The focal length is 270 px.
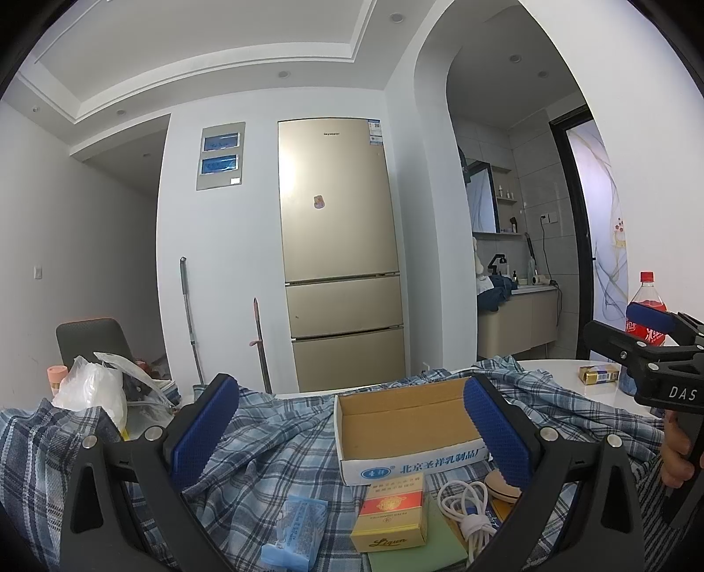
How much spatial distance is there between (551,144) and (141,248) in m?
4.64

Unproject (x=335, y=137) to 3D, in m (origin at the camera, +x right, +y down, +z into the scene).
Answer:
(-0.079, -0.785, 1.163)

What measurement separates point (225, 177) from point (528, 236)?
8.028ft

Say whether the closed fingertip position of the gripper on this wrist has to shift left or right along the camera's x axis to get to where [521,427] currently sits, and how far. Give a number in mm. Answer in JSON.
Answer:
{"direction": "right", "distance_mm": 55}

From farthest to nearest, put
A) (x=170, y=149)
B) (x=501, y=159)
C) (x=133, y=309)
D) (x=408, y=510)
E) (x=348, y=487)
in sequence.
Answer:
1. (x=133, y=309)
2. (x=501, y=159)
3. (x=170, y=149)
4. (x=348, y=487)
5. (x=408, y=510)

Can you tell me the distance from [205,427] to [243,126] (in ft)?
6.74

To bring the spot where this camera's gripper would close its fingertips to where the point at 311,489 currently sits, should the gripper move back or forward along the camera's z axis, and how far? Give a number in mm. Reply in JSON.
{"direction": "forward", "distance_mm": 117}

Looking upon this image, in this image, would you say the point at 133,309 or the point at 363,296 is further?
the point at 133,309

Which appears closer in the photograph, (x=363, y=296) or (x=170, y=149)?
(x=363, y=296)

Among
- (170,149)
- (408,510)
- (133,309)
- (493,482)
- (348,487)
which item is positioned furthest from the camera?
(133,309)

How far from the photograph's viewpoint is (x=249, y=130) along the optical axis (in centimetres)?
154.4

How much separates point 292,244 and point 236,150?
3.331 ft

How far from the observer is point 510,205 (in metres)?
1.94

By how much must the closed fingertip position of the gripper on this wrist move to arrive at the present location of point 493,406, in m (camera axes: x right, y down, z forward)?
(0.051, 0.004, -0.049)

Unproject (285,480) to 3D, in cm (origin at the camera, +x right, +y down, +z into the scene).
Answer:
(-7.9, 21.7, 25.9)

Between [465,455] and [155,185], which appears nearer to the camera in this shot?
[465,455]

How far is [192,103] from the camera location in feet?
4.69

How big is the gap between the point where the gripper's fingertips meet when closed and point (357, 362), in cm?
113.6

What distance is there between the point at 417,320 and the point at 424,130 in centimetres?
118.1

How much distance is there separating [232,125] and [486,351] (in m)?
2.31

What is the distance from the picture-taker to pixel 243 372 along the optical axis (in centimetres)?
162.4

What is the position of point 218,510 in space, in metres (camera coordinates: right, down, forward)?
(-0.135, 0.216, 0.183)

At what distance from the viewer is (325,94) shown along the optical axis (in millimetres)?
1631

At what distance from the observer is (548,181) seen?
1.64 meters

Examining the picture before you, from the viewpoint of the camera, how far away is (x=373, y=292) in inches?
48.61

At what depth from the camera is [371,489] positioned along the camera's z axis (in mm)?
217

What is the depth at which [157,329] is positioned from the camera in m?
3.01
